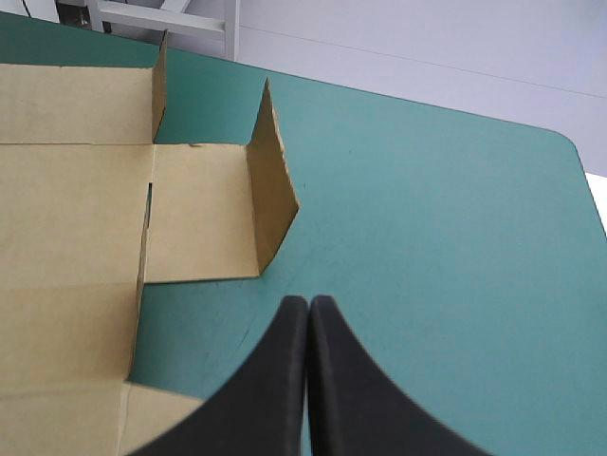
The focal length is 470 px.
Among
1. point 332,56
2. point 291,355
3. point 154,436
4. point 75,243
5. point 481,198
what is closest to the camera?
point 291,355

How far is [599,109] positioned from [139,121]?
1.92m

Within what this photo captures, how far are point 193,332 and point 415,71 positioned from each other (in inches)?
66.39

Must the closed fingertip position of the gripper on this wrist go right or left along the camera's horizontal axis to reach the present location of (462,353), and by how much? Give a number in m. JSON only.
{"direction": "right", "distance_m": 0.141}

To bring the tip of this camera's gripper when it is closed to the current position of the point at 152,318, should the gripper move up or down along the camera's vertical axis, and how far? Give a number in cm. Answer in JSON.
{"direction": "down", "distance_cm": 6.3}

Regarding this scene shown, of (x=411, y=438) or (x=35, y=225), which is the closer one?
(x=411, y=438)

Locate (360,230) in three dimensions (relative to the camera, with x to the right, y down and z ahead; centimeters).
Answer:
(6.2, 2.6, 49.7)

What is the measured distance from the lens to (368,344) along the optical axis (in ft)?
1.35

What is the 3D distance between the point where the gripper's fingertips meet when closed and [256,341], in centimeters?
29.2

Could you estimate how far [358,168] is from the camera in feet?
1.84

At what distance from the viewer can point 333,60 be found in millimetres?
1840

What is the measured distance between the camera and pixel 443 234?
51.1cm

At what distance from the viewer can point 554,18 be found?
7.631 ft

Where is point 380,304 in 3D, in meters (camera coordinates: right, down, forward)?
(0.074, 0.093, 0.441)

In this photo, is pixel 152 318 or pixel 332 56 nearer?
pixel 152 318

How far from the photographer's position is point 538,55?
206.5cm

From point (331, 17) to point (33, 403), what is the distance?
199.1 cm

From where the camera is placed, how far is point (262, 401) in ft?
0.24

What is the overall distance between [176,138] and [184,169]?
0.06 m

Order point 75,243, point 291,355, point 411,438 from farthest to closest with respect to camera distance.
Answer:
point 75,243
point 291,355
point 411,438

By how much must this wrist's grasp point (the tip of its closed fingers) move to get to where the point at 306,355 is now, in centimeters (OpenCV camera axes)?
(0.0, -0.1, -2.4)

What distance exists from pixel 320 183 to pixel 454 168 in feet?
0.59

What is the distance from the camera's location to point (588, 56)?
212.7cm

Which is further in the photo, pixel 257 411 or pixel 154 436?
pixel 154 436

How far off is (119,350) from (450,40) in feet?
6.64

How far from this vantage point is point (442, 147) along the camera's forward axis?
2.001 ft

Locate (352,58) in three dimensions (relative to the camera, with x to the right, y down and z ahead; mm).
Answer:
(199, -585, 1866)
